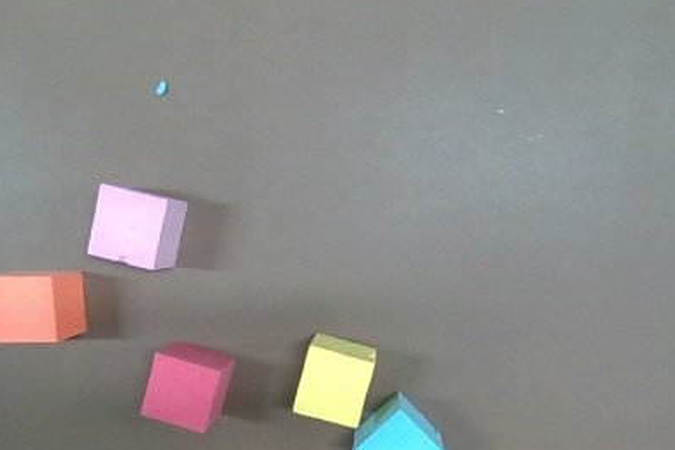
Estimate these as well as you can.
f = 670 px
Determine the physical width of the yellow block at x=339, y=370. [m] 0.058m.
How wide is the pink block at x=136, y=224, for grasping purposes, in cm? 7.3cm.
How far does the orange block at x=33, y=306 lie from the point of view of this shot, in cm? 57.6cm.
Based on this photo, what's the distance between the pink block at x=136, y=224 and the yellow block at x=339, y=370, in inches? 8.3in.
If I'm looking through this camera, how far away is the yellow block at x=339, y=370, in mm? 572mm.
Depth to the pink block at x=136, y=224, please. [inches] 22.1in.
